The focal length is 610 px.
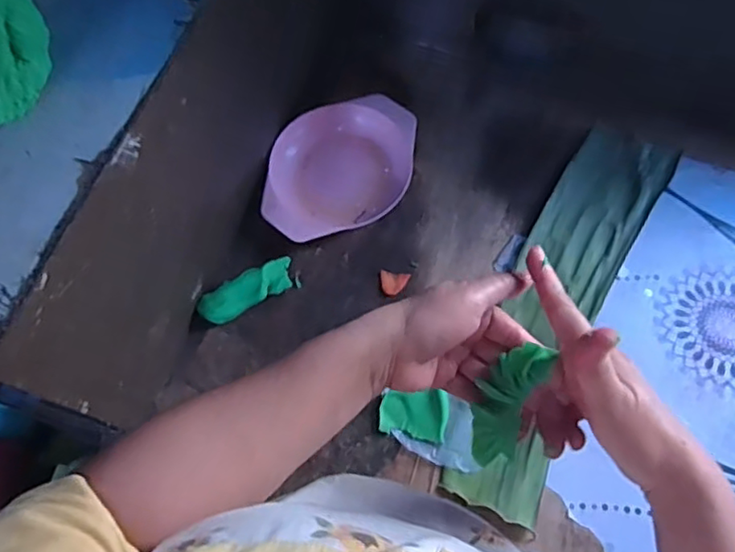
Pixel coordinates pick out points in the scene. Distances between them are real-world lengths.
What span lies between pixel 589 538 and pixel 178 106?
18.96 inches

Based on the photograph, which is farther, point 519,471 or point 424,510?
point 519,471

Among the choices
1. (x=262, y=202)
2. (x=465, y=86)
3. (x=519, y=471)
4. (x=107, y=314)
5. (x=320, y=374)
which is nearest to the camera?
(x=320, y=374)

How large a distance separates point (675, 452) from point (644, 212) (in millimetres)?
360

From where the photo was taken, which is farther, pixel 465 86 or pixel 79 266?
pixel 465 86

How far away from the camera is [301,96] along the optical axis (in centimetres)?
66.7

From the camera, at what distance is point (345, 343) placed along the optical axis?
0.366 metres

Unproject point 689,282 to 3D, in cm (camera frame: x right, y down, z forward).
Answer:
(31.8, 0.7, 60.5)

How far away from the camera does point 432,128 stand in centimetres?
68.8

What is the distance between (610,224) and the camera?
63.0 cm

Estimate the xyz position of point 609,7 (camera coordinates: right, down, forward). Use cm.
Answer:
(25.3, -28.1, 64.0)

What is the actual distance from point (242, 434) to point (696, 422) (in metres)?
0.424

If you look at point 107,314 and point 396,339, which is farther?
point 107,314

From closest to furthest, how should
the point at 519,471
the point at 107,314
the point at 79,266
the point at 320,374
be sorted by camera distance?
the point at 320,374 < the point at 79,266 < the point at 107,314 < the point at 519,471

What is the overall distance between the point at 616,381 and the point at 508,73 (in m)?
0.463

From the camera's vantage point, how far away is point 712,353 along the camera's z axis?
1.890 feet

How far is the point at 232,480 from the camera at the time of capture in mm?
352

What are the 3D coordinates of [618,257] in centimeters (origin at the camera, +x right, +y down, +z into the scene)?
(25.2, -1.9, 61.2)

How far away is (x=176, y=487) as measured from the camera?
0.329 meters

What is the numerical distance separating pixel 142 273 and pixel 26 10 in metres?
0.198

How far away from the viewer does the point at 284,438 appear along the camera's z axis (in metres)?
0.363

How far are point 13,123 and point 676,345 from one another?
583 millimetres

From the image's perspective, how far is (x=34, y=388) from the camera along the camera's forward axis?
1.306 ft
